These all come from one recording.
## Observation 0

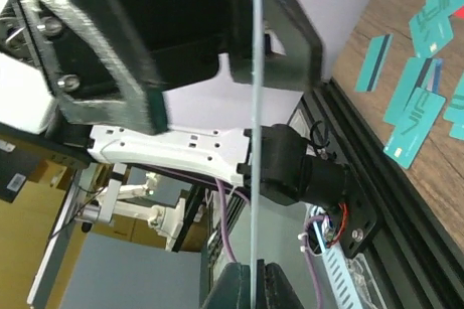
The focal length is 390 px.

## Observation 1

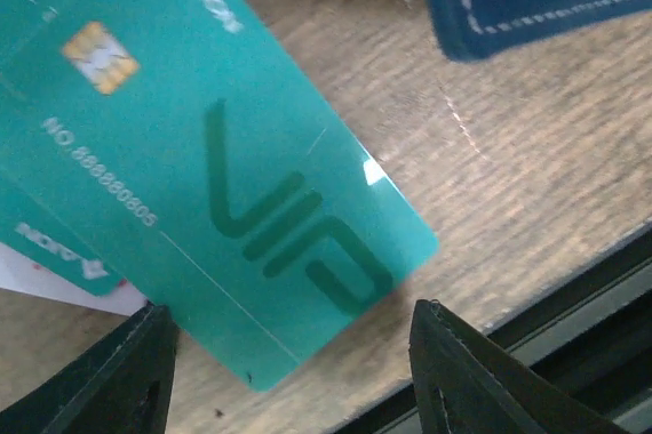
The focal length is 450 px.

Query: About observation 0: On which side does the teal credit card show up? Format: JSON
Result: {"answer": "right"}
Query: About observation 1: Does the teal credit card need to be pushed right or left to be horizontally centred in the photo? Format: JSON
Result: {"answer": "right"}
